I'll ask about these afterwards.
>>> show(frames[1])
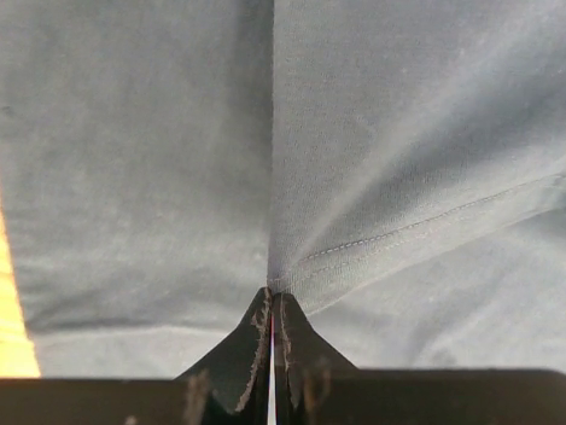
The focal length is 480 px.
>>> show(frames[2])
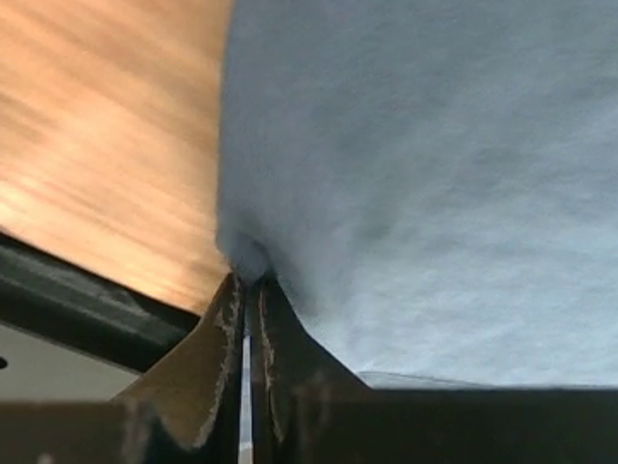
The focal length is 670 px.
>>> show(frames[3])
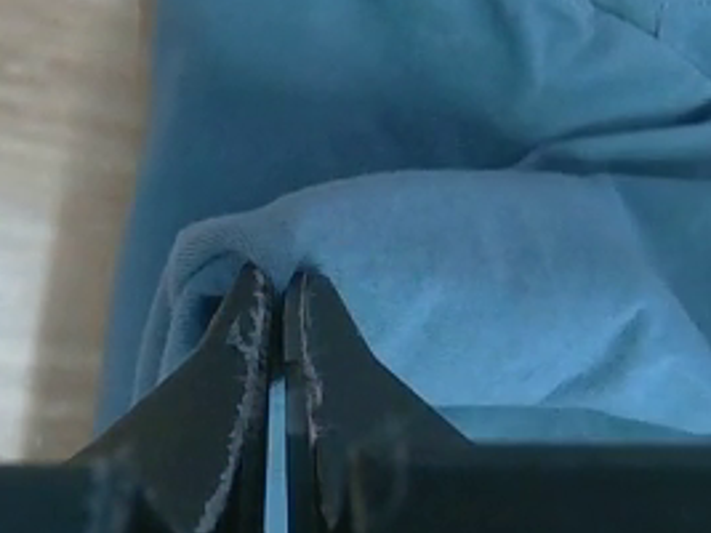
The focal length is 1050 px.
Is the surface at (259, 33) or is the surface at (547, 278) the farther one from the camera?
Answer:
the surface at (259, 33)
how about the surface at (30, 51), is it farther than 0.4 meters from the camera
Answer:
no
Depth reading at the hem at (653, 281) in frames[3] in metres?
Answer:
about 0.201 meters
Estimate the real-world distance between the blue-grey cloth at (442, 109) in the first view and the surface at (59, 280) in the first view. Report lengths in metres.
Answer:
about 0.151 meters
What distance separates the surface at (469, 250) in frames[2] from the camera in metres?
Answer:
about 0.148 meters
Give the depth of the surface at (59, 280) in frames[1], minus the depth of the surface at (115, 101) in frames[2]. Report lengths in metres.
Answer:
0.062 meters
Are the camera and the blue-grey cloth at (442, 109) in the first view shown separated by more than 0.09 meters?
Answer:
yes
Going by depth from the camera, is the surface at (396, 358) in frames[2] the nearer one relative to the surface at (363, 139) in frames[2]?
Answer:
no
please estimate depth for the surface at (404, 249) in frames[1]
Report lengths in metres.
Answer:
about 0.193 meters
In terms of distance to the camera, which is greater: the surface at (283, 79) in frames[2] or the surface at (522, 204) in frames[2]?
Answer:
the surface at (522, 204) in frames[2]
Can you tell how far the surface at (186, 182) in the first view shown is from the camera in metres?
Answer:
about 0.166 meters
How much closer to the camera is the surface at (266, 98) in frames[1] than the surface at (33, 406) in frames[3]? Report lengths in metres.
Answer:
0.073 meters
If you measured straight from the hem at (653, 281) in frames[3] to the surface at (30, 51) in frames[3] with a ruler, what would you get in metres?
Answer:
about 0.130 meters
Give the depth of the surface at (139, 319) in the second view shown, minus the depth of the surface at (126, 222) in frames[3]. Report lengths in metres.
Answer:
-0.067 meters
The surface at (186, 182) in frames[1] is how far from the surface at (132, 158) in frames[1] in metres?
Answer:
about 0.020 meters
